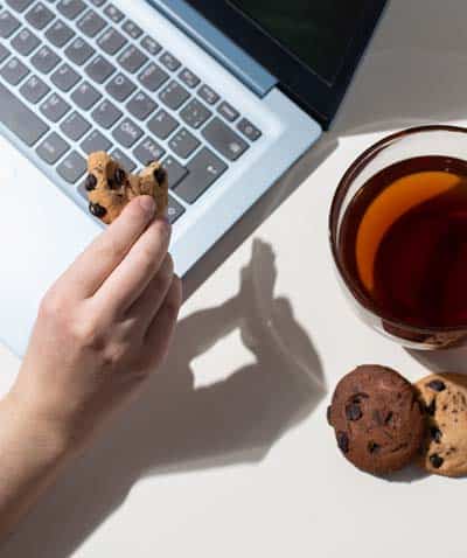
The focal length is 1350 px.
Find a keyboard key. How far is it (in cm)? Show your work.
Position in the image: (200, 175)
Opposite edges: (182, 199), (215, 155)
Span in pixels = √((215 - 182)² + (199 - 155)²) = 55 px
Physical span ≈ 3.5 cm
Distance from the camera = focal length · physical span / span in pixels = 1350 · 3.5 / 55 = 85.9 cm
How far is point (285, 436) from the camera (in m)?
0.86
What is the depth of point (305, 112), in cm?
89.4
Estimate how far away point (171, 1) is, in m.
0.90
